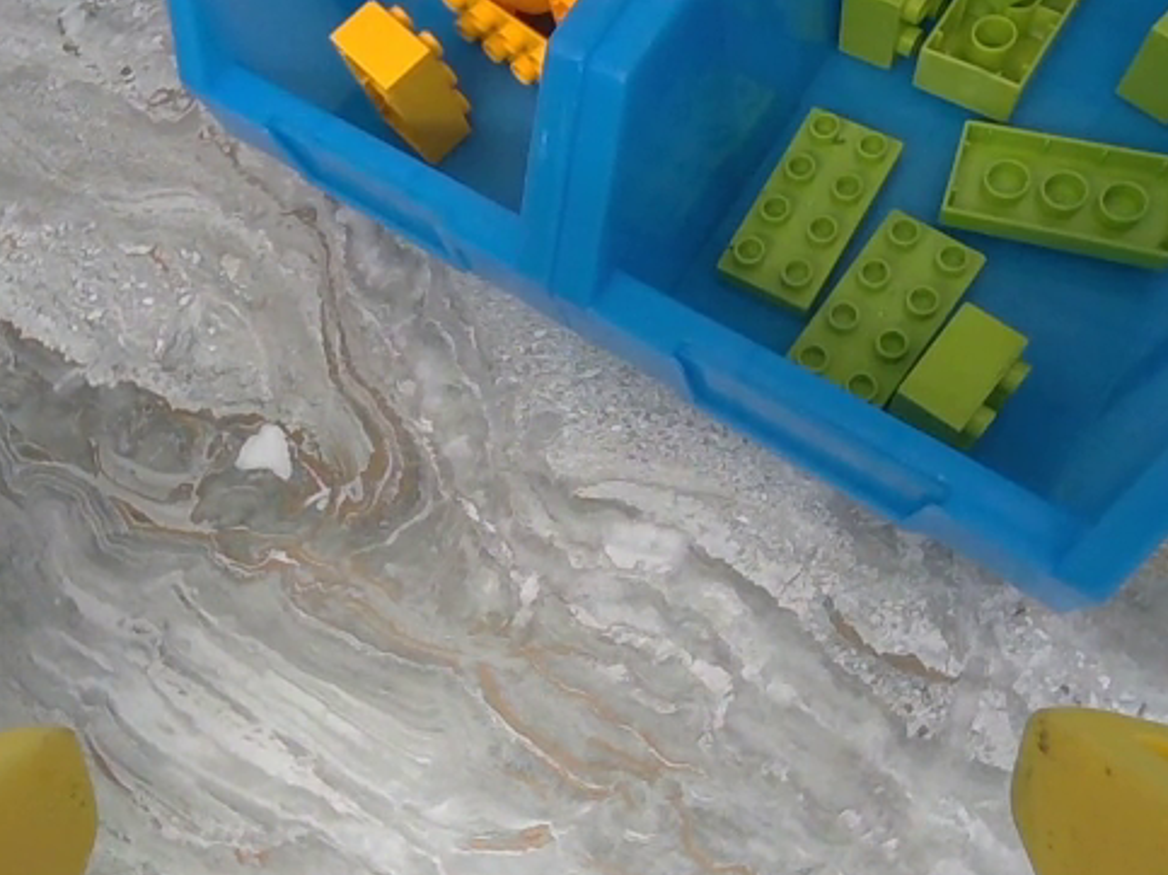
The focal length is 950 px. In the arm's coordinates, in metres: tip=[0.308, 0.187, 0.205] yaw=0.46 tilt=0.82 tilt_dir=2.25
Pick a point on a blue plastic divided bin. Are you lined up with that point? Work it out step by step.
Blue plastic divided bin: pixel (596, 196)
Spot straight below the gripper: (701, 755)
Error right in the picture ≈ -0.010 m
Error up in the picture ≈ 0.128 m
Picture right, in the arm's axes = (cos(yaw), sin(yaw)) = (cos(0.46), sin(0.46)) = (0.896, 0.444)
Picture up, in the arm's axes = (-sin(yaw), cos(yaw)) = (-0.444, 0.896)
Move = error right × picture right + error up × picture up = -0.010 × (0.896, 0.444) + 0.128 × (-0.444, 0.896) = (-0.066, 0.110) m
Target = tip + move = (0.308, 0.187) + (-0.066, 0.110) = (0.242, 0.297) m
Distance to move = √((-0.066)² + 0.110²) = 0.128 m
Lined up (within 0.02 m)? 0.128 ≥ 0.02, so no
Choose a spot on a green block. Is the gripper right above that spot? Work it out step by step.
Green block: pixel (1096, 199)
Spot straight below the gripper: (701, 755)
Error right in the picture ≈ 0.127 m
Error up in the picture ≈ 0.151 m
Picture right, in the arm's axes = (cos(yaw), sin(yaw)) = (cos(0.46), sin(0.46)) = (0.896, 0.444)
Picture up, in the arm's axes = (-sin(yaw), cos(yaw)) = (-0.444, 0.896)
Move = error right × picture right + error up × picture up = 0.127 × (0.896, 0.444) + 0.151 × (-0.444, 0.896) = (0.047, 0.192) m
Target = tip + move = (0.308, 0.187) + (0.047, 0.192) = (0.355, 0.379) m
Distance to move = √(0.047² + 0.192²) = 0.198 m
Lined up (within 0.02 m)? 0.198 ≥ 0.02, so no
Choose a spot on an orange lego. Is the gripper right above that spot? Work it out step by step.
Orange lego: pixel (397, 64)
Spot straight below the gripper: (701, 755)
Error right in the picture ≈ -0.076 m
Error up in the picture ≈ 0.206 m
Picture right, in the arm's axes = (cos(yaw), sin(yaw)) = (cos(0.46), sin(0.46)) = (0.896, 0.444)
Picture up, in the arm's axes = (-sin(yaw), cos(yaw)) = (-0.444, 0.896)
Move = error right × picture right + error up × picture up = -0.076 × (0.896, 0.444) + 0.206 × (-0.444, 0.896) = (-0.160, 0.151) m
Target = tip + move = (0.308, 0.187) + (-0.160, 0.151) = (0.148, 0.338) m
Distance to move = √((-0.160)² + 0.151²) = 0.220 m
Lined up (within 0.02 m)? 0.220 ≥ 0.02, so no
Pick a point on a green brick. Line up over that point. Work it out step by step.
Green brick: pixel (811, 209)
Spot straight below the gripper: (701, 755)
Error right in the picture ≈ 0.046 m
Error up in the picture ≈ 0.159 m
Picture right, in the arm's axes = (cos(yaw), sin(yaw)) = (cos(0.46), sin(0.46)) = (0.896, 0.444)
Picture up, in the arm's axes = (-sin(yaw), cos(yaw)) = (-0.444, 0.896)
Move = error right × picture right + error up × picture up = 0.046 × (0.896, 0.444) + 0.159 × (-0.444, 0.896) = (-0.029, 0.163) m
Target = tip + move = (0.308, 0.187) + (-0.029, 0.163) = (0.279, 0.350) m
Distance to move = √((-0.029)² + 0.163²) = 0.166 m
Lined up before the move (within 0.02 m)? 0.166 ≥ 0.02, so no
